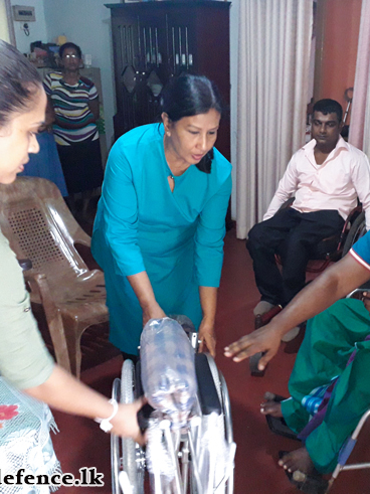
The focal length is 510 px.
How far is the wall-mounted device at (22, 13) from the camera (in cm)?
495.5
